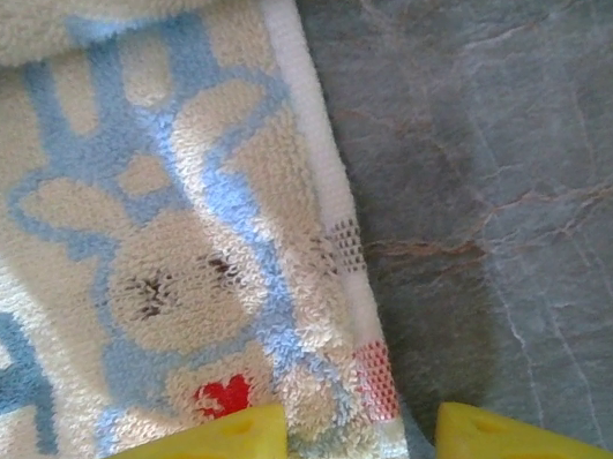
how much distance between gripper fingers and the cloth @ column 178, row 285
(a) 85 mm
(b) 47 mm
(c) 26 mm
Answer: (b)
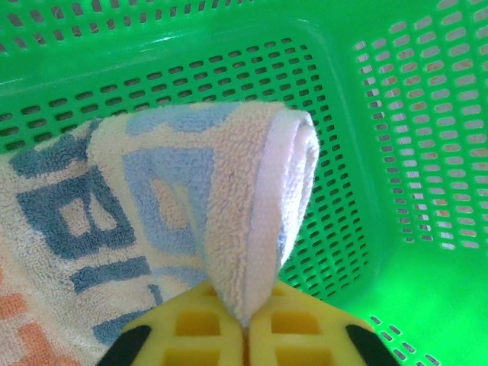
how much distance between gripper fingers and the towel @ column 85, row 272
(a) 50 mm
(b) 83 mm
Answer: (b)
